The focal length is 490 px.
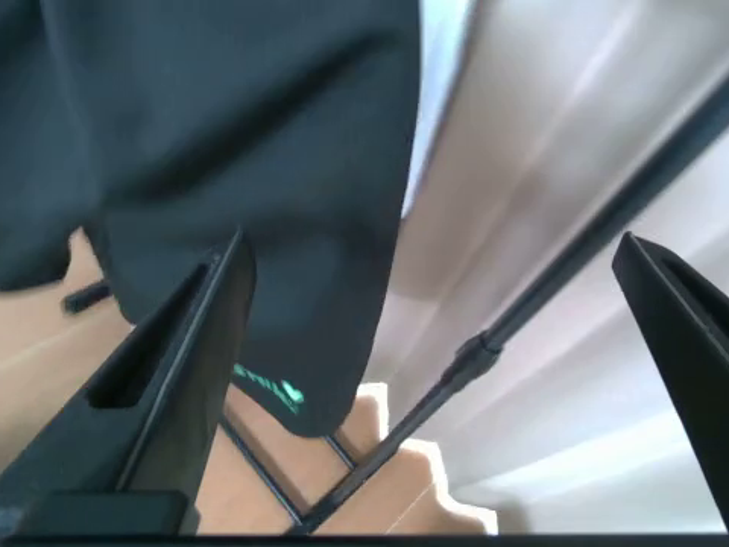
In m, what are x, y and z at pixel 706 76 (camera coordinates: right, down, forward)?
(0.261, -0.150, 0.351)

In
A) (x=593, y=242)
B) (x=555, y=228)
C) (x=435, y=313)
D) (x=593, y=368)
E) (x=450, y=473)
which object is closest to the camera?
(x=593, y=242)

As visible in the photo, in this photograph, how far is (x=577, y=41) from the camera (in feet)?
1.504

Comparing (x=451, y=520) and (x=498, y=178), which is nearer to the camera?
(x=498, y=178)

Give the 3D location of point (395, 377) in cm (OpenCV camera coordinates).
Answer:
(7.4, 24.3, 114.4)

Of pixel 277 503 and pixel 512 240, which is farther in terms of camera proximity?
pixel 277 503

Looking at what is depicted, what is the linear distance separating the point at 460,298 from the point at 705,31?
52.1 centimetres

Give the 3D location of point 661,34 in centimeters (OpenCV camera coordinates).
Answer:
(24.2, -19.5, 37.7)

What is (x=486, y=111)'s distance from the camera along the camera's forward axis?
538 mm

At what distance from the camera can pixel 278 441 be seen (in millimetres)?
1120

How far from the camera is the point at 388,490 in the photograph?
43.38 inches

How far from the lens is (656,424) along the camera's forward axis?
59.2cm

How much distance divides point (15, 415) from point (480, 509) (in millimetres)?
1007

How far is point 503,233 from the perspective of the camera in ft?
2.165

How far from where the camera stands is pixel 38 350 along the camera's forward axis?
1.118 m

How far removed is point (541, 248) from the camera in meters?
0.558

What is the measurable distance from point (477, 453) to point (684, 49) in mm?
845

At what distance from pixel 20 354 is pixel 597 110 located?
1.209 m

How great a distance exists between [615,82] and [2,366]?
124.3 cm

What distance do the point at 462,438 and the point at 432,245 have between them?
20.57 inches

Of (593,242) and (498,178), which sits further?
(498,178)

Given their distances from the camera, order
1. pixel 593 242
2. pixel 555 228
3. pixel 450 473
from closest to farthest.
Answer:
pixel 593 242
pixel 555 228
pixel 450 473

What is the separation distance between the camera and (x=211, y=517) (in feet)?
3.295
